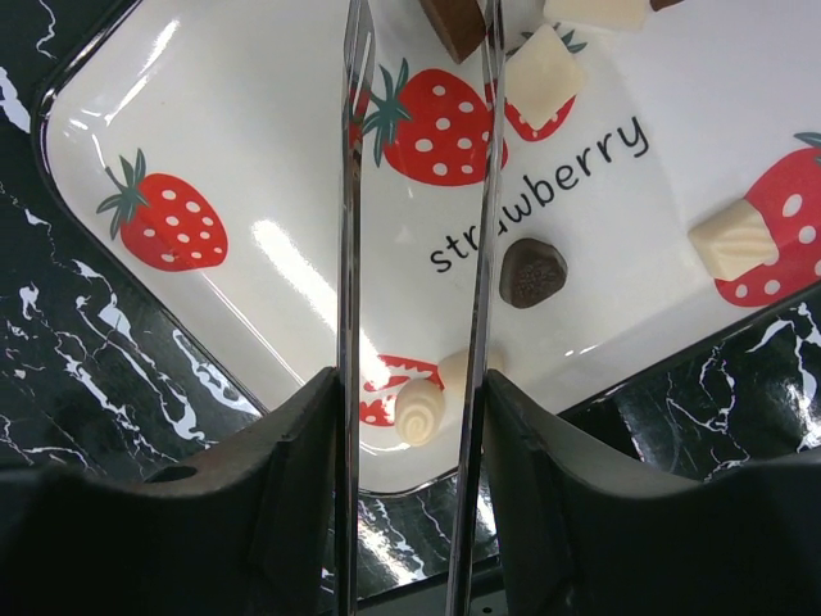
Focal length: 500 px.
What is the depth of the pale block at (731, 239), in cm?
21.6
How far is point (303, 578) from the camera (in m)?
0.096
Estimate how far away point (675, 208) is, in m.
0.221
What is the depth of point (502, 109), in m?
0.201
